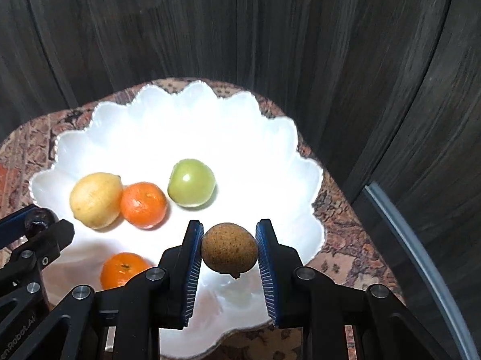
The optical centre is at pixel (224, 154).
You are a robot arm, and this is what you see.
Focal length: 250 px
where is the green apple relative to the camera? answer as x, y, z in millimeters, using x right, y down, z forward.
(-34, 20, 227)
